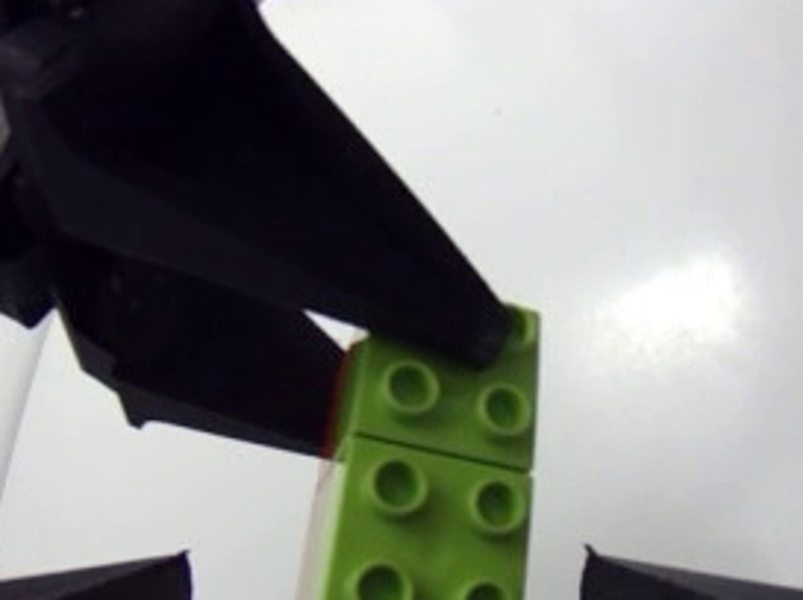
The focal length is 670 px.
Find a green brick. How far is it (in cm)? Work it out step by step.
Position in the image: (448, 407)
Edge pixels: (348, 365), (537, 391)
Size in pixels = √((537 - 348)² + (391 - 365)²) = 191 px
Actual size ≈ 3.2 cm
Distance = focal length × actual size / size in pixels = 670 × 3.2 / 191 = 11.2 cm
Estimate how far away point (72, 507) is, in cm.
53.6
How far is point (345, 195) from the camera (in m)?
0.103
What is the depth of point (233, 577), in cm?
35.5
